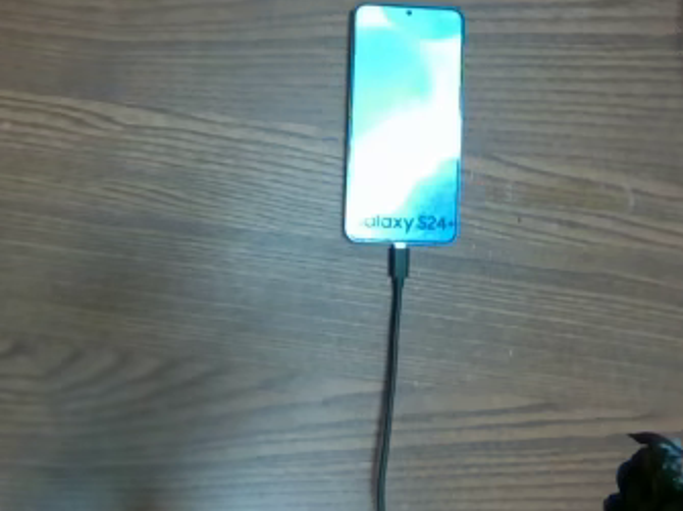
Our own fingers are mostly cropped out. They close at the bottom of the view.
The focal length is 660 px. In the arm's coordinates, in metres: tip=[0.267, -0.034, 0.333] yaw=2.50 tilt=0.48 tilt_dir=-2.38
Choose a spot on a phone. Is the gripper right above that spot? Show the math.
Phone: pixel (408, 37)
Going straight down, the gripper lands at: (211, 318)
Error right in the picture ≈ 0.129 m
Error up in the picture ≈ 0.187 m
Picture right, in the arm's axes = (cos(yaw), sin(yaw)) = (cos(2.50), sin(2.50)) = (-0.801, 0.598)
Picture up, in the arm's axes = (-sin(yaw), cos(yaw)) = (-0.598, -0.801)
Move = error right × picture right + error up × picture up = 0.129 × (-0.801, 0.598) + 0.187 × (-0.598, -0.801) = (-0.215, -0.073) m
Target = tip + move = (0.267, -0.034) + (-0.215, -0.073) = (0.052, -0.107) m
Distance to move = √((-0.215)² + (-0.073)²) = 0.227 m
Lined up (within 0.02 m)? 0.227 ≥ 0.02, so no
